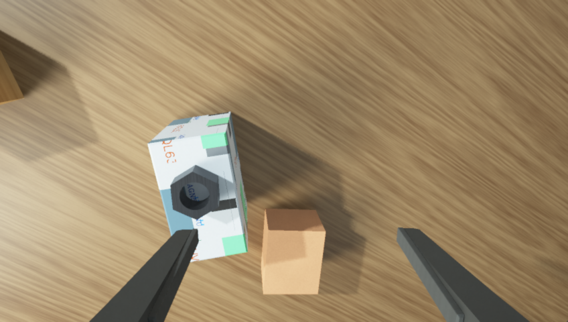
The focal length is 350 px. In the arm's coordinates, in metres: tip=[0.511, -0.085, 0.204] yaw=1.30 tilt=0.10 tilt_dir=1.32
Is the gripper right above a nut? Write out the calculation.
Nut: pixel (191, 204)
Going straight down, the gripper lands at: (271, 147)
Offset right in the picture ≈ -0.040 m
Offset up in the picture ≈ -0.009 m
Picture right, in the arm's axes = (cos(yaw), sin(yaw)) = (cos(1.30), sin(1.30)) = (0.267, 0.964)
Picture up, in the arm's axes = (-sin(yaw), cos(yaw)) = (-0.964, 0.267)
Move = offset right × picture right + offset up × picture up = -0.040 × (0.267, 0.964) + (-0.009) × (-0.964, 0.267) = (-0.002, -0.041) m
Goal = tip + move = (0.511, -0.085) + (-0.002, -0.041) = (0.509, -0.126) m
Length of the move = √((-0.002)² + (-0.041)²) = 0.041 m
Lined up (within 0.02 m)? 0.041 ≥ 0.02, so no
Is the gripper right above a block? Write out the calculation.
Block: pixel (292, 251)
Going straight down, the gripper lands at: (271, 147)
Offset right in the picture ≈ 0.009 m
Offset up in the picture ≈ -0.057 m
Picture right, in the arm's axes = (cos(yaw), sin(yaw)) = (cos(1.30), sin(1.30)) = (0.267, 0.964)
Picture up, in the arm's axes = (-sin(yaw), cos(yaw)) = (-0.964, 0.267)
Move = offset right × picture right + offset up × picture up = 0.009 × (0.267, 0.964) + (-0.057) × (-0.964, 0.267) = (0.057, -0.007) m
Goal = tip + move = (0.511, -0.085) + (0.057, -0.007) = (0.568, -0.092) m
Length of the move = √(0.057² + (-0.007)²) = 0.057 m
Lined up (within 0.02 m)? 0.057 ≥ 0.02, so no
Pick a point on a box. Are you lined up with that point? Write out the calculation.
Box: pixel (215, 157)
Going straight down, the gripper lands at: (271, 147)
Offset right in the picture ≈ -0.029 m
Offset up in the picture ≈ 0.012 m, ignoring height (the point only appears below the landing spot because of the viewpoint)
Picture right, in the arm's axes = (cos(yaw), sin(yaw)) = (cos(1.30), sin(1.30)) = (0.267, 0.964)
Picture up, in the arm's axes = (-sin(yaw), cos(yaw)) = (-0.964, 0.267)
Move = offset right × picture right + offset up × picture up = -0.029 × (0.267, 0.964) + 0.012 × (-0.964, 0.267) = (-0.019, -0.025) m
Goal = tip + move = (0.511, -0.085) + (-0.019, -0.025) = (0.492, -0.110) m
Length of the move = √((-0.019)² + (-0.025)²) = 0.031 m
Lined up (within 0.02 m)? 0.031 ≥ 0.02, so no
